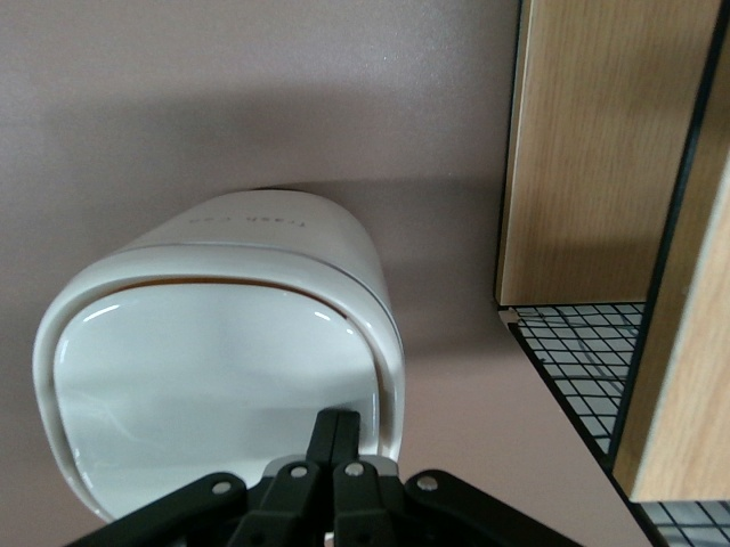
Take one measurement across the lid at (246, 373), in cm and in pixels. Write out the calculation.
Real size ≈ 11.2 cm
Endpoints: (60, 417), (367, 346)
Size in the image = √((367 − 60)² + (417 − 346)²) = 315 px
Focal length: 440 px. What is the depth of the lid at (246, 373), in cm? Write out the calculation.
Distance = focal length × real size ÷ size in the image = 440 × 11.2 ÷ 315 = 15.6 cm
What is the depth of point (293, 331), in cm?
14.3
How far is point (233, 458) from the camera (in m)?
0.161
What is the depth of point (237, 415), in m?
0.154
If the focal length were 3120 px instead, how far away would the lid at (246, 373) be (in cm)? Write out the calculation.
Distance = focal length × real size ÷ size in the image = 3120 × 11.2 ÷ 315 = 110.9 cm
